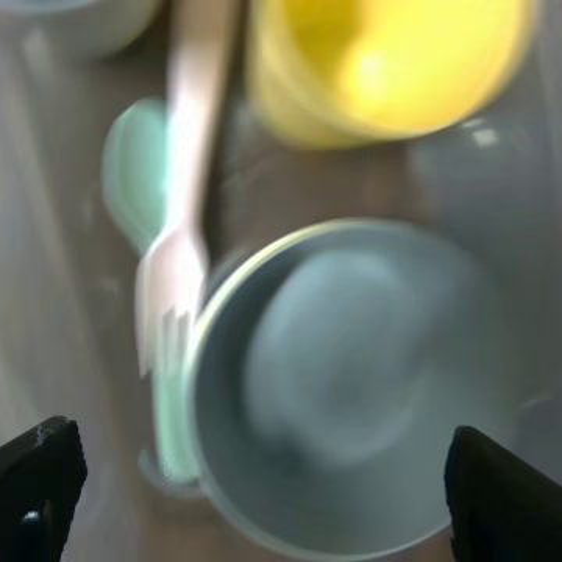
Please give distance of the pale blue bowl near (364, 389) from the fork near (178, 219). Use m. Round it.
The segment joining the pale blue bowl near (364, 389) and the fork near (178, 219) has a length of 0.10 m.

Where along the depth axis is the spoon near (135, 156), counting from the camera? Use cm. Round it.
Along the camera's viewing axis, the spoon near (135, 156) is 21 cm out.

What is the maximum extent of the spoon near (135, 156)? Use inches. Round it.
Taking its longest dimension, the spoon near (135, 156) measures about 2 in.

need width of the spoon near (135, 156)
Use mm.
The span of the spoon near (135, 156) from edge to edge is 26 mm.

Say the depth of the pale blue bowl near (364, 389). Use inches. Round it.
The pale blue bowl near (364, 389) is at a depth of 8 in.

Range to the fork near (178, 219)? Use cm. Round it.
The camera sees the fork near (178, 219) at a depth of 21 cm.

